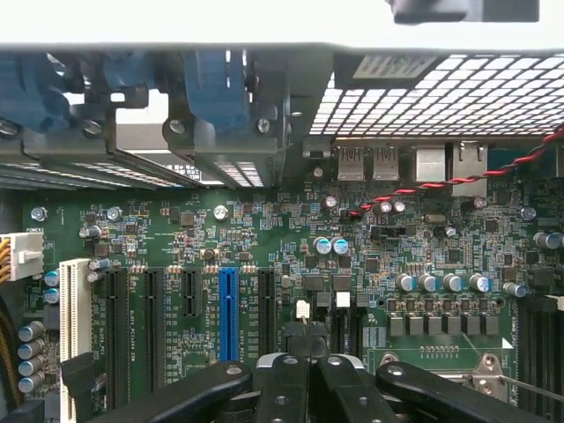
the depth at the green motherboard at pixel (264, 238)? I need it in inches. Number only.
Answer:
7.5
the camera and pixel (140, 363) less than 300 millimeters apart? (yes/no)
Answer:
yes
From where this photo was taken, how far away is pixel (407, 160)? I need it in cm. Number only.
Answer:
17.3
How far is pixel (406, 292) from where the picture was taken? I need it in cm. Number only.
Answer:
19.1
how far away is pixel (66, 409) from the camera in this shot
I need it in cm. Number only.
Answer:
17.6
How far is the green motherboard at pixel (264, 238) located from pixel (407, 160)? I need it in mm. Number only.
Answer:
85
